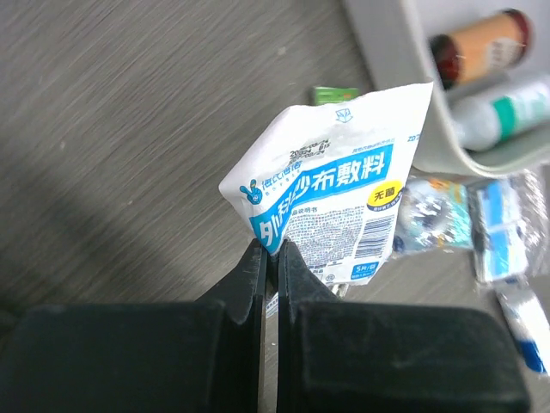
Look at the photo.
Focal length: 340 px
the surface at (x=522, y=176) vs the surface at (x=399, y=68) nearer ... The surface at (x=399, y=68)
the surface at (x=415, y=72) depth estimate ... 22.9 centimeters
depth to the surface at (x=189, y=252) ... 30.5 centimeters
nearer of the surface at (x=307, y=62) and the surface at (x=67, y=349) ... The surface at (x=67, y=349)
the surface at (x=219, y=56) range from camera ... 28.3 centimeters
